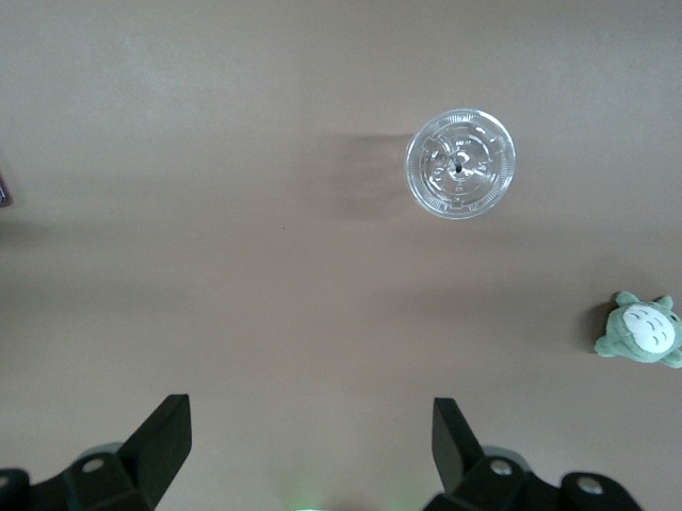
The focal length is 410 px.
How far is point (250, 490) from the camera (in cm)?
65.3
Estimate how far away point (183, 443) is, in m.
0.14
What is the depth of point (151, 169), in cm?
50.7
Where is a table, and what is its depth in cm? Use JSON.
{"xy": [309, 432], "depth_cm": 62.3}
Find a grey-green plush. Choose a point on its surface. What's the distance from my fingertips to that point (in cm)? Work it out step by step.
Where the fingertips would meet: pixel (316, 407), depth ≈ 16.4 cm
Grey-green plush: pixel (639, 329), depth ≈ 51.9 cm
Forward = object depth − fingertip depth = 51.9 − 16.4 = 35.5 cm
Right of the fingertips ≈ 38.7 cm
Down from the fingertips ≈ 3.2 cm
Distance = √(forward² + right² + down²) = √(35.5² + 38.7² + 3.2²) = 52.6 cm
